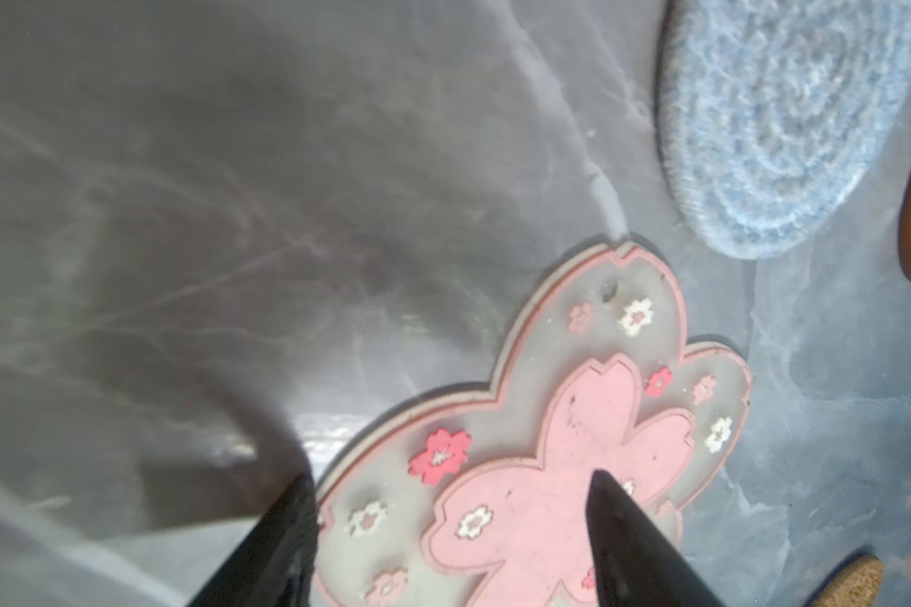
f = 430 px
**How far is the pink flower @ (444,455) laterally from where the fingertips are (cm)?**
left 0.3

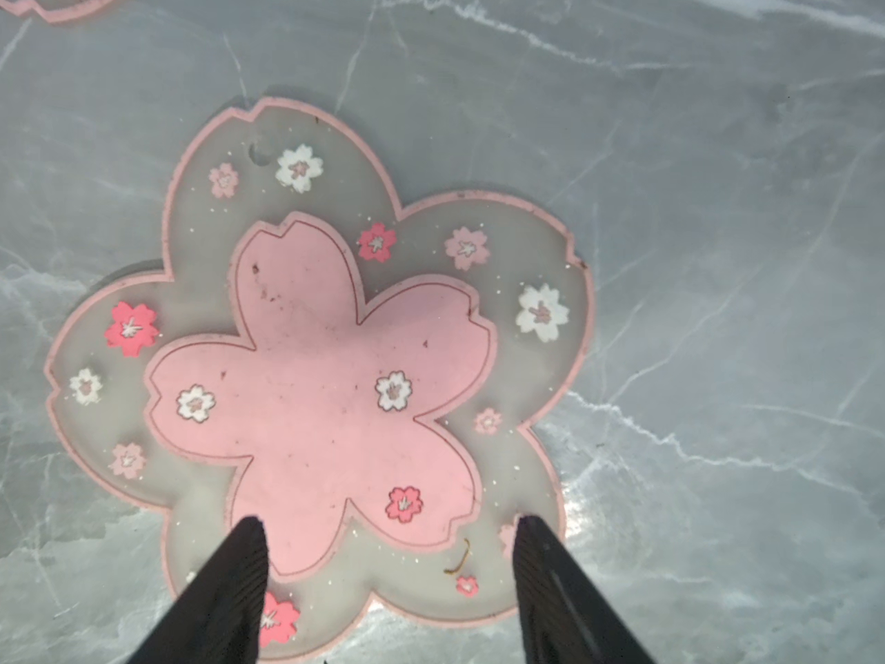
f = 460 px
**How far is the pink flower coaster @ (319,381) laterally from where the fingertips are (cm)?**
left 2.2

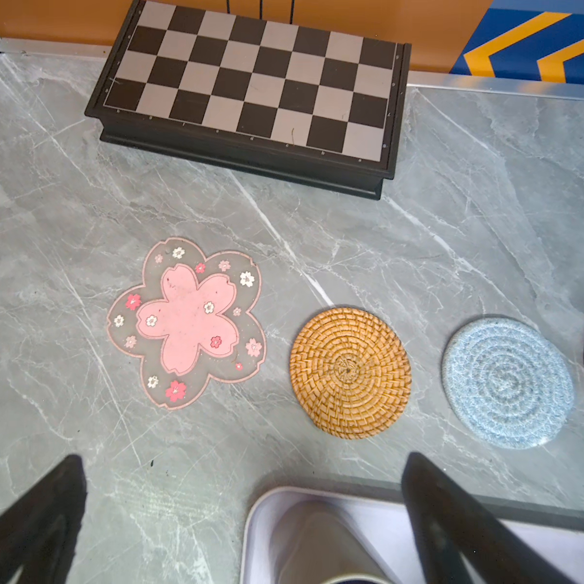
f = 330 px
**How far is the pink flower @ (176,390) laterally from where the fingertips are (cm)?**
left 6.3

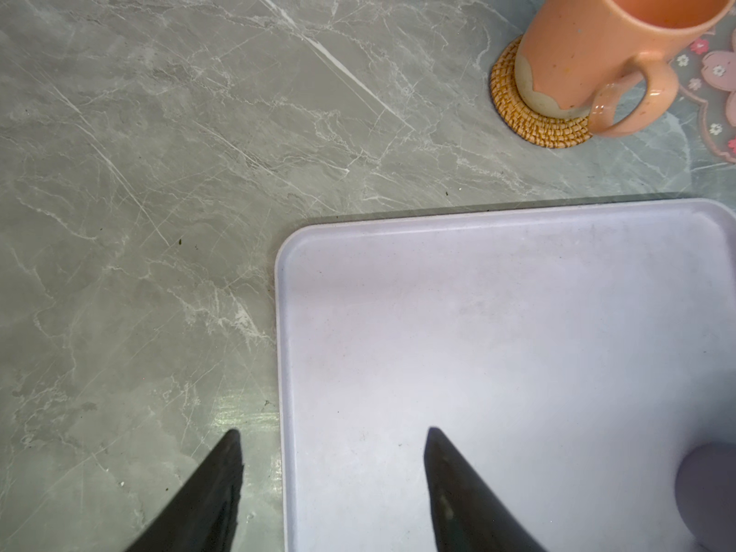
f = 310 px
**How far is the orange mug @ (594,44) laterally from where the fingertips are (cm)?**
right 16.6

